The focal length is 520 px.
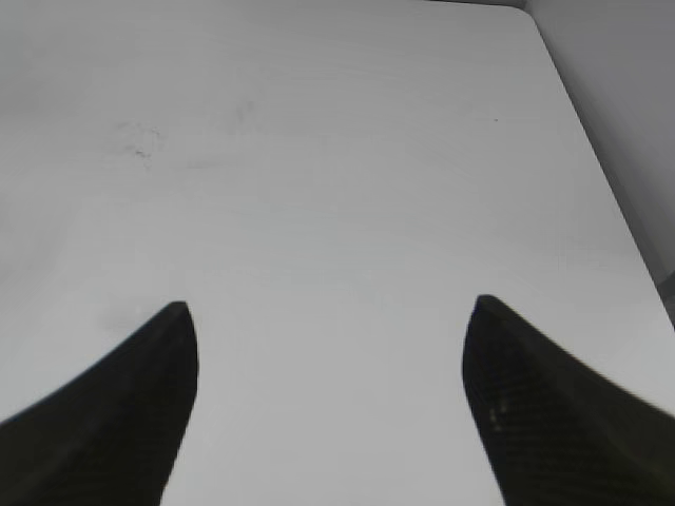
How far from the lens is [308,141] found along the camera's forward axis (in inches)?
17.85

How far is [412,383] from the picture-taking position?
0.330 meters

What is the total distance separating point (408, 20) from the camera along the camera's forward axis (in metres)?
0.583

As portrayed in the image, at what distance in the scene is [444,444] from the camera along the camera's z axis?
1.013 feet

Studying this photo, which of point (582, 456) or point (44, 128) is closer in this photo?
point (582, 456)

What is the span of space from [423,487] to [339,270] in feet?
0.493

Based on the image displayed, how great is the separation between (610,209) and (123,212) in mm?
390

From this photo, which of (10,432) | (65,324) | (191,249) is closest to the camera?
(10,432)

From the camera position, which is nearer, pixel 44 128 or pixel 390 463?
pixel 390 463

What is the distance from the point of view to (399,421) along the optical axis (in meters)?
0.315

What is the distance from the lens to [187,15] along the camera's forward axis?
554mm

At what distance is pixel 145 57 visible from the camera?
1.657 ft

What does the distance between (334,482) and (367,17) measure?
479 millimetres

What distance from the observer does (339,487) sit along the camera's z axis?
29.0 cm

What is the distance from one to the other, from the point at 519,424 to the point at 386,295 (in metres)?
0.273

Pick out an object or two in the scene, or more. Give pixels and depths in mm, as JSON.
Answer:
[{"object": "white table", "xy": [338, 159], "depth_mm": 443}]

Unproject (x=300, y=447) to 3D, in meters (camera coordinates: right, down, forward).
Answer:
(-0.023, 0.124, 0.301)

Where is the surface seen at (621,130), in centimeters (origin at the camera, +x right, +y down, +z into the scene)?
(26.7, -9.8, 49.5)
